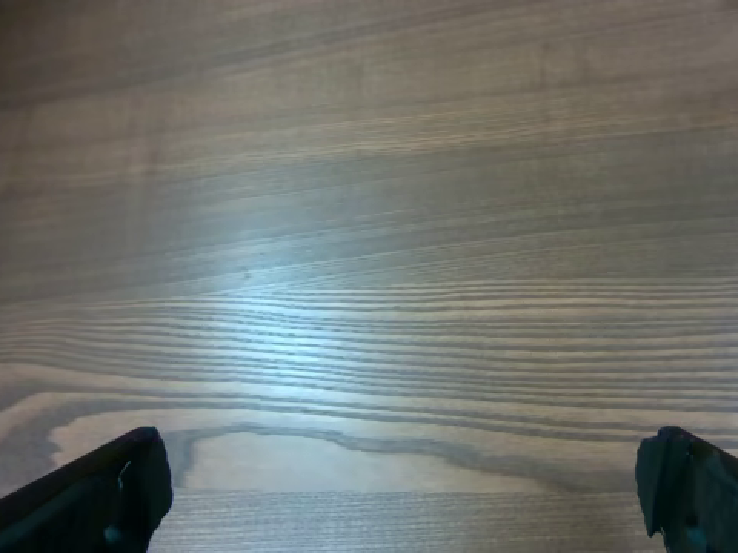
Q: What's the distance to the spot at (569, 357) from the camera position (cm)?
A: ~34.5 centimeters.
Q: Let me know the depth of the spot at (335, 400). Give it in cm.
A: ~38.0 centimeters.
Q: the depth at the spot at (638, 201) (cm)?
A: ~36.5 centimeters.
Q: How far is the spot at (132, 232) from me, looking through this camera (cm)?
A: ~47.7 centimeters.
